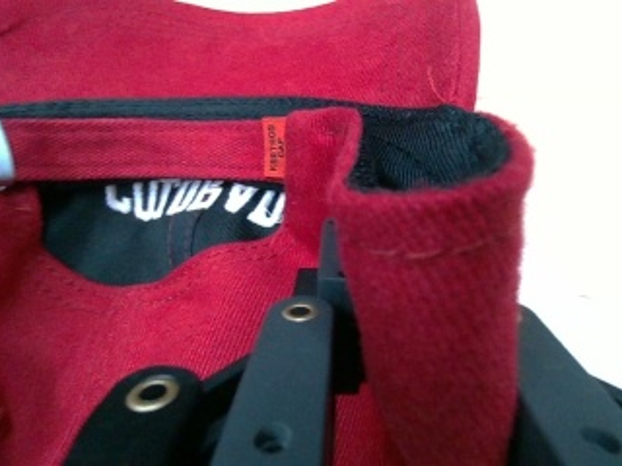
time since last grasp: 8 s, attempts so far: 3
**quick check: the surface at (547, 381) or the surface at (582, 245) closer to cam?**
The surface at (547, 381), I think.

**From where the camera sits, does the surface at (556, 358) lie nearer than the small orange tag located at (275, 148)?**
yes

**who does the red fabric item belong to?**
i can't tell from the photo who owns it.

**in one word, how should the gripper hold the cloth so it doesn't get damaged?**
gently

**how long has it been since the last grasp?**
it's been 8 s since the last grasp.

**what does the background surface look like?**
a plain white surface

